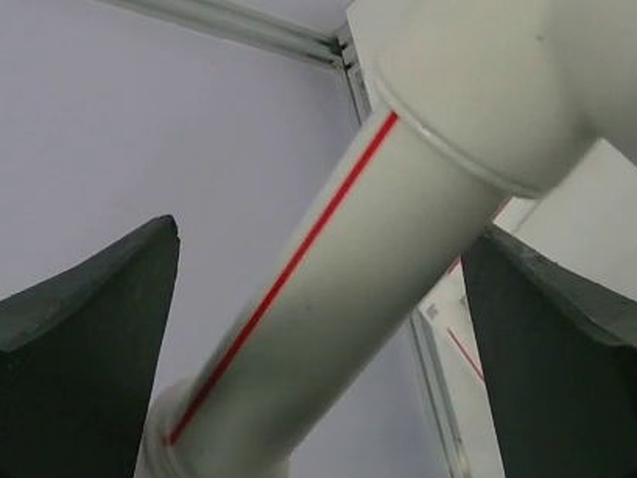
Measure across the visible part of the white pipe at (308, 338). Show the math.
Real size ≈ 2.2 cm
Endpoints: (255, 299), (356, 374)
Size in the image = √((356 − 255)² + (374 − 299)²) = 126 px
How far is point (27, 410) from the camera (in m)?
0.077
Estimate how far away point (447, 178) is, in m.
0.088
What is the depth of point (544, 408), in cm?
9.4
